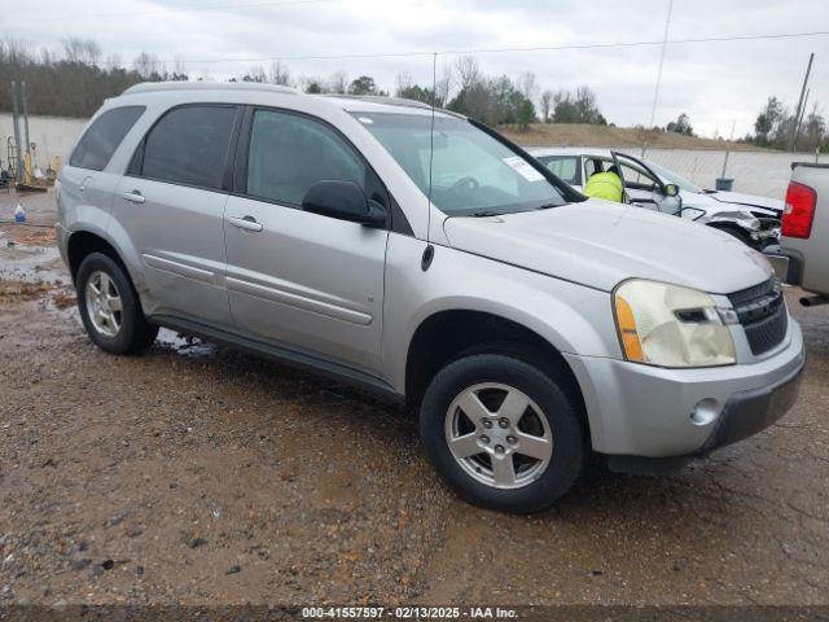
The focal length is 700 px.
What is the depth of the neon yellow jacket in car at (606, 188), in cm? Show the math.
Opposite edges: (583, 188), (624, 188)
Real span ≈ 39.1 cm
Apparent span = 624 − 583 = 41 px
Distance = focal length × real span / apparent span = 700 × 39.1 / 41 = 667.6 cm
